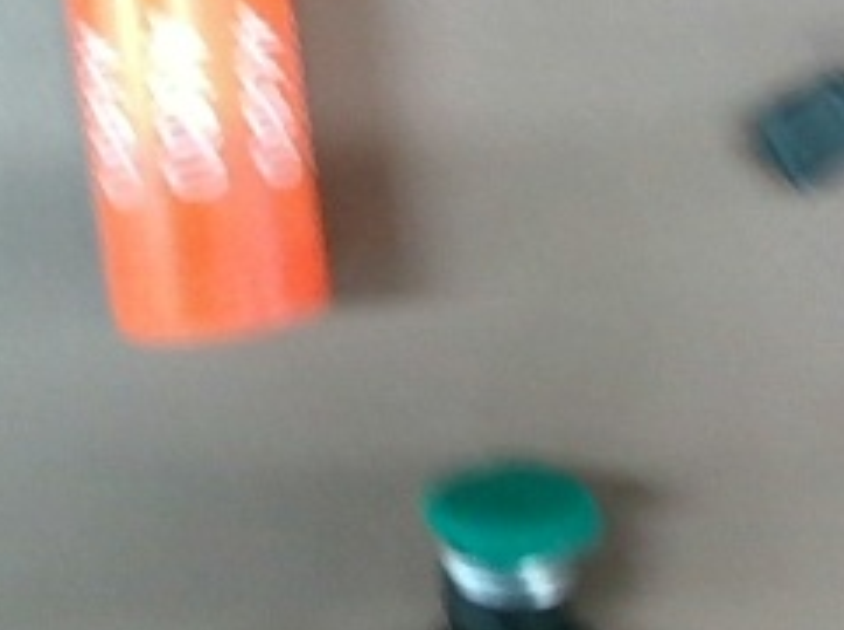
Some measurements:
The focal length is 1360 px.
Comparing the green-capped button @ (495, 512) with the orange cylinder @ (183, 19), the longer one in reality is the orange cylinder.
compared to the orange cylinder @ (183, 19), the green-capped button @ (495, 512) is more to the right in this shot.
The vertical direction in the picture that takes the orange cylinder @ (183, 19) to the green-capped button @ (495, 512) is down.
